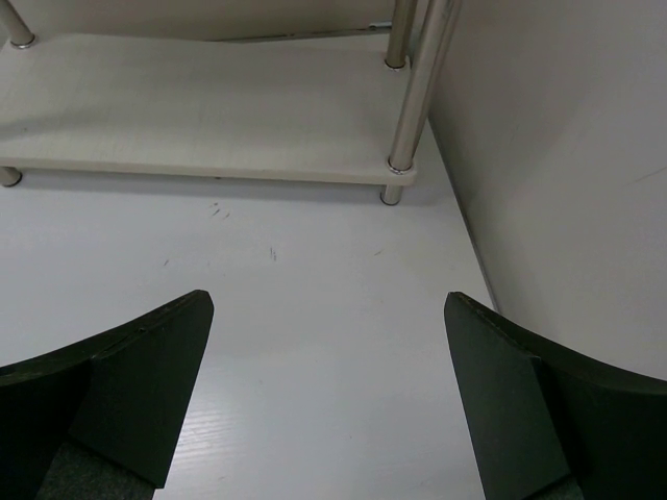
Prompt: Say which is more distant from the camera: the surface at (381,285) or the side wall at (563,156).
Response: surface at (381,285)

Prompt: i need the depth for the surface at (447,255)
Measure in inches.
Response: 18.7

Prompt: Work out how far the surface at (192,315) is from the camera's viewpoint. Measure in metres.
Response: 0.131

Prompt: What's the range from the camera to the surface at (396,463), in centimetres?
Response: 37.7

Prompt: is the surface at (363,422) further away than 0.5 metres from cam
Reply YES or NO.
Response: NO

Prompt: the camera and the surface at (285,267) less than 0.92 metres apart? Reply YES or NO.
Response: YES

